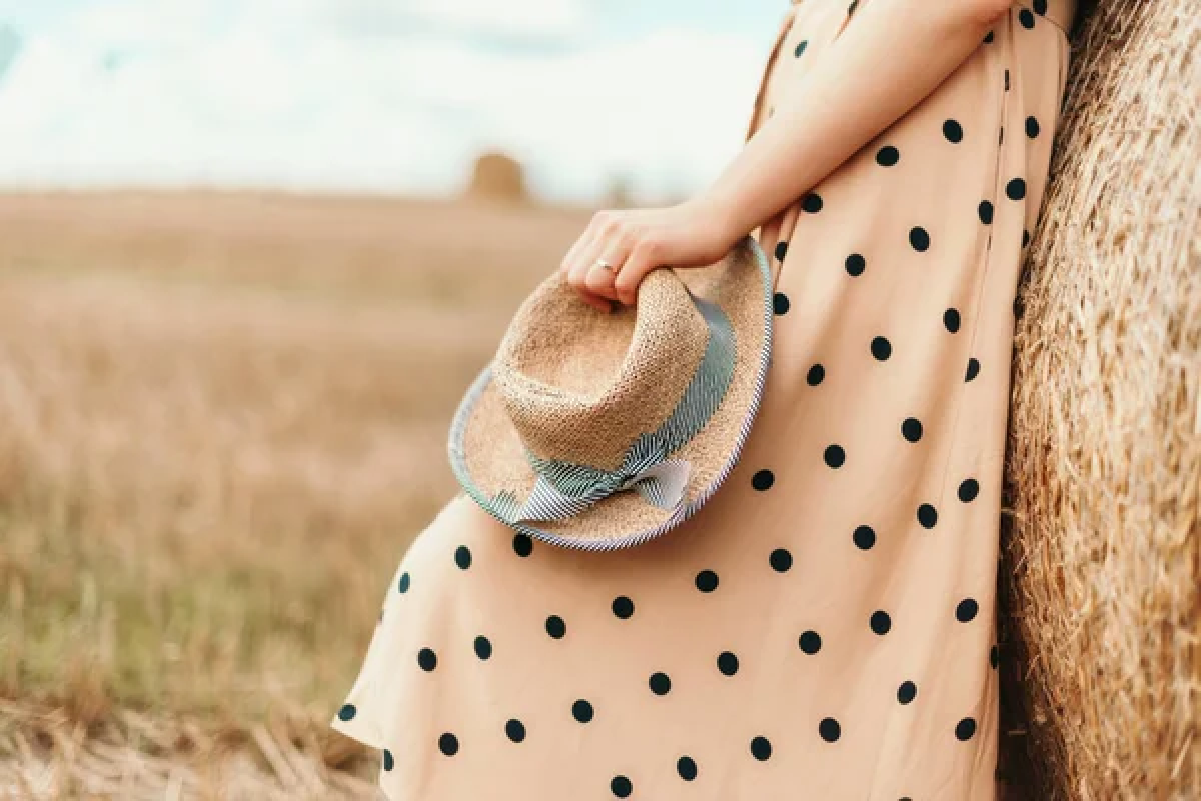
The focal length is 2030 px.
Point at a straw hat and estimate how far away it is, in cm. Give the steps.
Location: (617, 405)
Edges: (477, 501), (769, 297)
Apparent size = sqrt((769 - 477)^2 + (501 - 297)^2) = 356 px
Physical size ≈ 27.0 cm
Depth = focal length * physical size / apparent size = 2030 * 27.0 / 356 = 154.0 cm
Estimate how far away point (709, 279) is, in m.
1.627
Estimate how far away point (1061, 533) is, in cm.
150.1
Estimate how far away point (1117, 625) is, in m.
1.448
